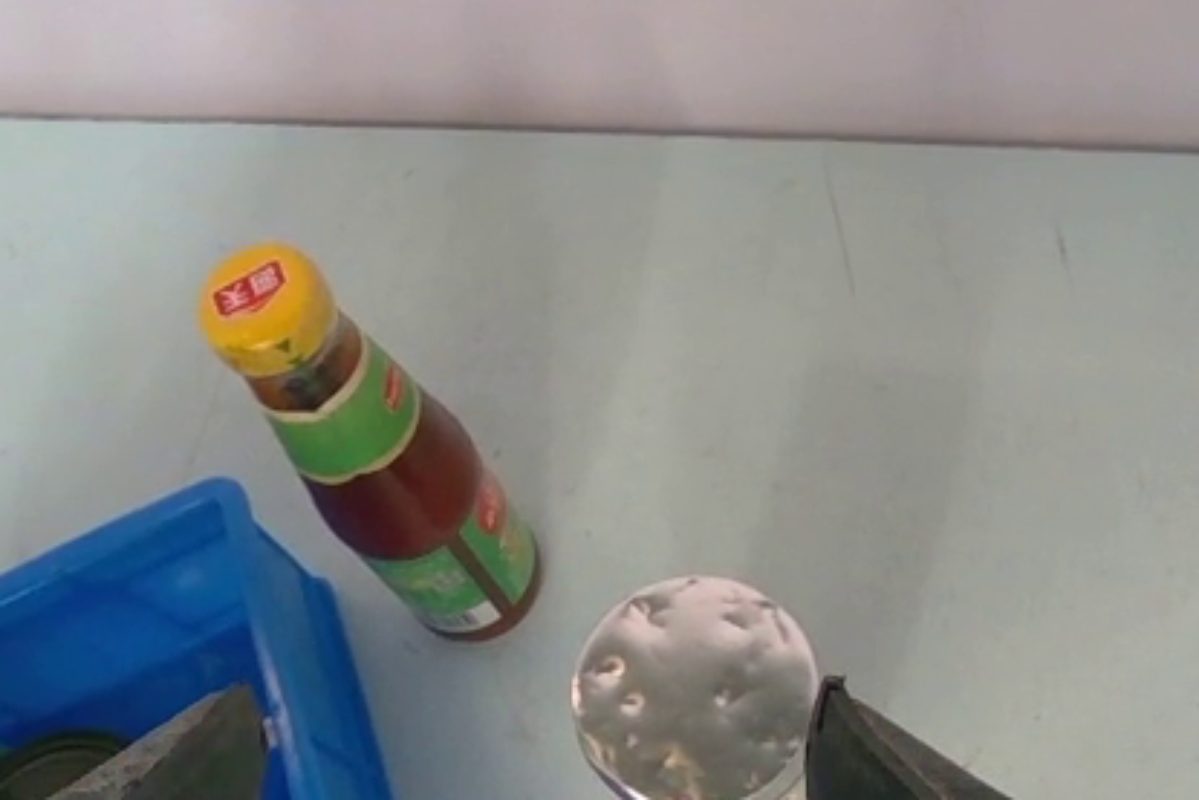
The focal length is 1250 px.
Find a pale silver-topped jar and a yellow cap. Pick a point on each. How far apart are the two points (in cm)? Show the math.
Pale silver-topped jar: pixel (697, 674), depth ≈ 28.3 cm
Yellow cap: pixel (264, 298), depth ≈ 30.4 cm
Difference in the image plane ≈ 13.7 cm
Depth difference = 30.4 - 28.3 = 2.1 cm
Total distance = √(difference in the image plane² + depth difference²) = √(13.7² + 2.1²) = 13.9 cm
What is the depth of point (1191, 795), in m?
0.385
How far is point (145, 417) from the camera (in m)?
0.547
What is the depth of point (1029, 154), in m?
0.483
